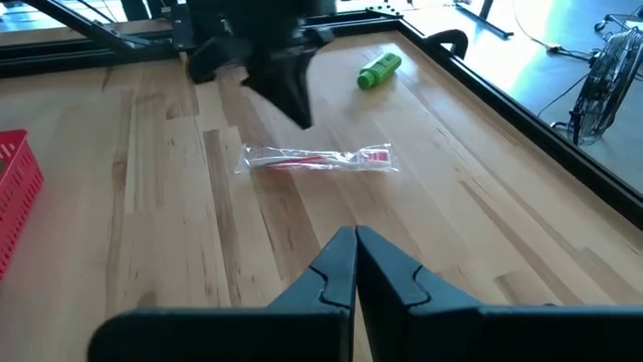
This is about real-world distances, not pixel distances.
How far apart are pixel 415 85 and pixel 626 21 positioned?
12.654 feet

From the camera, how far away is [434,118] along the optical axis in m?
0.458

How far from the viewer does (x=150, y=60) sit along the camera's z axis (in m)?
0.542

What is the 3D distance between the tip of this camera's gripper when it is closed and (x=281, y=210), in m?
0.235

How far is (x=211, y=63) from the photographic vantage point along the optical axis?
0.261 m

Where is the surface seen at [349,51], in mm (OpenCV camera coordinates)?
(38, -235, 592)

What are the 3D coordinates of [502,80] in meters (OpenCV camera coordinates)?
(1.226, -0.699, 2.268)

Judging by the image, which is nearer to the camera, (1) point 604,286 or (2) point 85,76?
(1) point 604,286

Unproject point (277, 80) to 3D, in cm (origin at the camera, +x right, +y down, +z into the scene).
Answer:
(-4.9, -9.8, 32.0)

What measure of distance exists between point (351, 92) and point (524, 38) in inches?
119.82

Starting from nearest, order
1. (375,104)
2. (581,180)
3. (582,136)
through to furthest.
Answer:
(581,180) < (375,104) < (582,136)

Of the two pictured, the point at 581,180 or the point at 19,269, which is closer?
the point at 19,269

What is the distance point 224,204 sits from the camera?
0.339 metres

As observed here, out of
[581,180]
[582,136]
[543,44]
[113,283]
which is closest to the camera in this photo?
[113,283]

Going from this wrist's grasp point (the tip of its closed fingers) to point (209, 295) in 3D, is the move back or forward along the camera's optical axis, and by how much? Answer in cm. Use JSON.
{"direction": "forward", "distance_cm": 16.2}

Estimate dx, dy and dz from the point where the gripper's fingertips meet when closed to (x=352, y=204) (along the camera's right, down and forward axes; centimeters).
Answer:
(1.5, 0.7, 23.6)

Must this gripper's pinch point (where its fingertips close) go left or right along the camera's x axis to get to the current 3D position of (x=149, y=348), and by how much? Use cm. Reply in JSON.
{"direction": "left", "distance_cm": 3.0}

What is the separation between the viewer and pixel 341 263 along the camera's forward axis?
0.076 metres

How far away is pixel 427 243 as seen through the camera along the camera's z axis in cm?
31.5

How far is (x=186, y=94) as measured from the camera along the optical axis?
18.84 inches

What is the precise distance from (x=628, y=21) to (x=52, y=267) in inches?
171.36

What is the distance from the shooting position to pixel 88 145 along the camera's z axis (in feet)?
1.287

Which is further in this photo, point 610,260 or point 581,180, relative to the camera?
point 581,180

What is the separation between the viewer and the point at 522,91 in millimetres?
2178

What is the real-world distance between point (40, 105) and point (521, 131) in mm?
663

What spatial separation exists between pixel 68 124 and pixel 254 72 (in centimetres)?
29.1

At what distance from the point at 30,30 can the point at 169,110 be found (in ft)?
1.242
